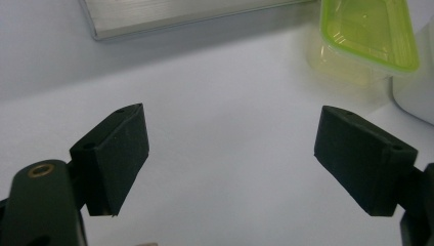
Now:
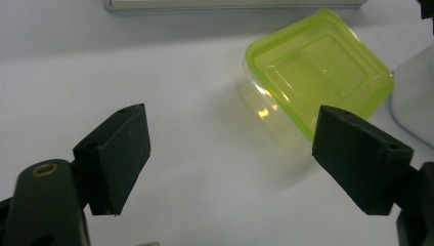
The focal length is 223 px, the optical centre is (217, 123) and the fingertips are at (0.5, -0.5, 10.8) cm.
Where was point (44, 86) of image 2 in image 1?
[45, 117]
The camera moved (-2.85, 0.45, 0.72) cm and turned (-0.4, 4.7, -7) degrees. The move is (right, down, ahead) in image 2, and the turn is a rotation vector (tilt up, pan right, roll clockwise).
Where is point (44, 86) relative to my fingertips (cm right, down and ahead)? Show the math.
In image 1: (45, 117)
Lens distortion: small
With the camera's turn undone = (45, 117) rotated by (0.4, -4.7, 7) degrees = (16, 91)
Parallax in x = 16 - 44 = -28 px
Pixels from centre = 16 - 217 = -201 px
Depth = (focal length * move right - pixels from centre * move ahead) / parallax = (223 * (-2.85) - (-201) * 0.72) / (-28) = (-635.55 - (-144.72)) / (-28) = -490.83 / (-28) = 17.5 cm
Right of the camera = (x - centre x) * depth / focal length = (44 - 217) * 17.5 / 223 = -13.6 cm
Down from the camera = (y - centre y) * depth / focal length = (86 - 123) * 17.5 / 223 = -2.9 cm
From the fingertips = (right, down, depth) - fingertips = (-13.6, -2.9, 17.5) - (0.5, -0.5, 10.8) = (-14.1, -2.4, 6.7) cm
Between the fingers? no
